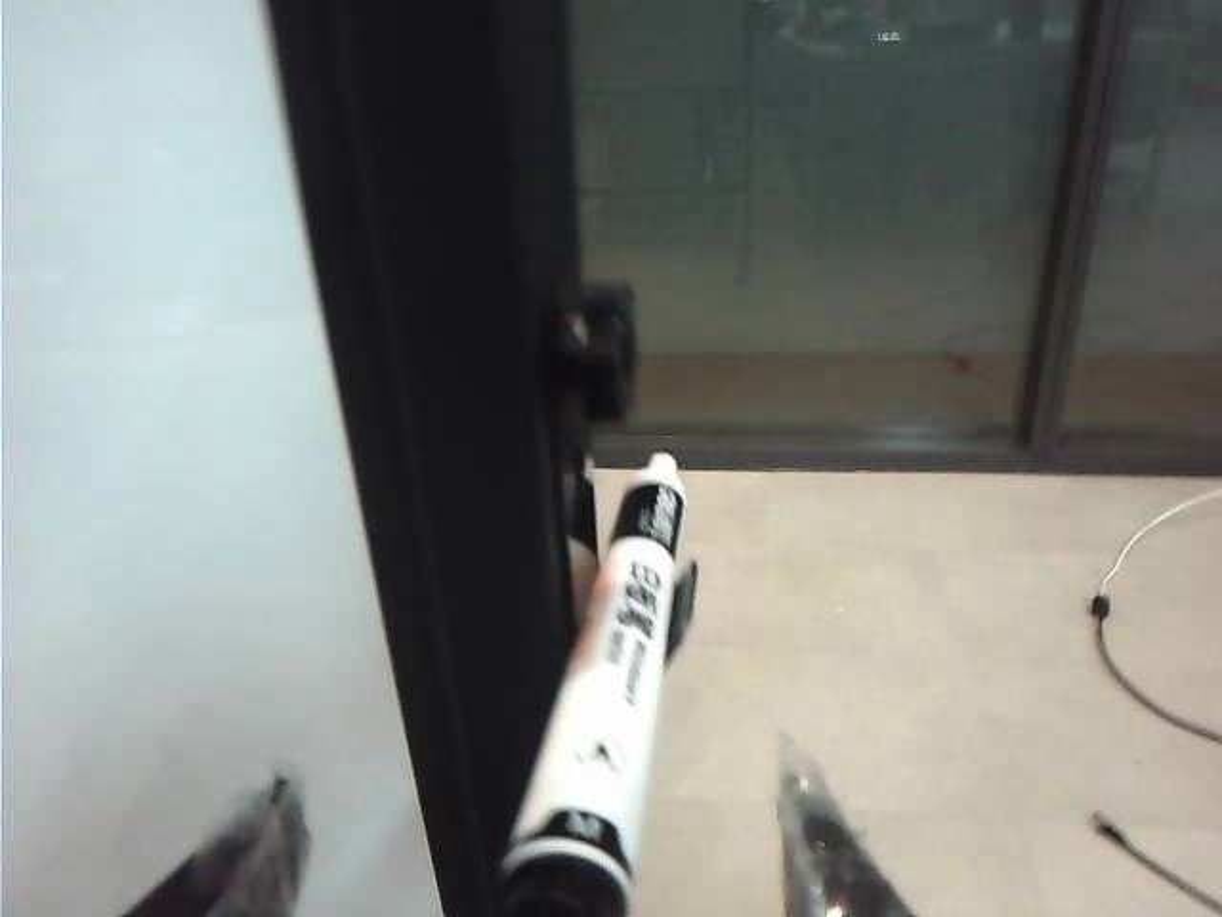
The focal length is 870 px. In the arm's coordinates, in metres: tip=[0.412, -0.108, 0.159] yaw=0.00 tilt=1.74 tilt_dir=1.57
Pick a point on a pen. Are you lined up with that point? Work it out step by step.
Pen: pixel (608, 698)
Going straight down, the gripper lands at: (545, 861)
Offset right in the picture ~ 0.006 m
Offset up in the picture ~ 0.028 m
Picture right, in the arm's axes = (cos(yaw), sin(yaw)) = (cos(0.00), sin(0.00)) = (1.000, 0.000)
Picture up, in the arm's axes = (-sin(yaw), cos(yaw)) = (0.000, 1.000)
Move = offset right * picture right + offset up * picture up = 0.006 * (1.000, 0.000) + 0.028 * (0.000, 1.000) = (0.006, 0.028) m
Goal = tip + move = (0.412, -0.108) + (0.006, 0.028) = (0.418, -0.080) m
Length of the move = sqrt(0.006**2 + 0.028**2) = 0.029 m
Lined up (within 0.02 m)? 0.029 >= 0.02, so no
